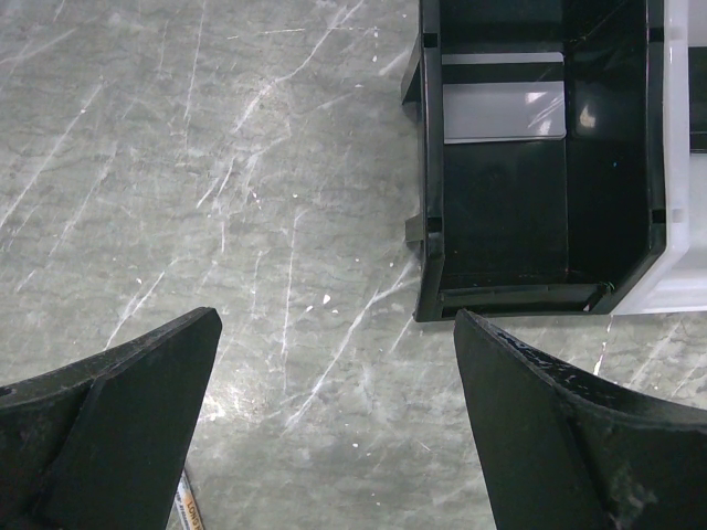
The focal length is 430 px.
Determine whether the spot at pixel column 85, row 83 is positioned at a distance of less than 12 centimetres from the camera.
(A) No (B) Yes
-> (A)
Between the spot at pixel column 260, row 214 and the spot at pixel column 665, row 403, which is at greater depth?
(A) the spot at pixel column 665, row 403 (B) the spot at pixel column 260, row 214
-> (B)
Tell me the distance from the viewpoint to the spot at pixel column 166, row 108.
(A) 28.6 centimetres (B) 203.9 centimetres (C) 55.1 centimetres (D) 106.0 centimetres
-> (A)
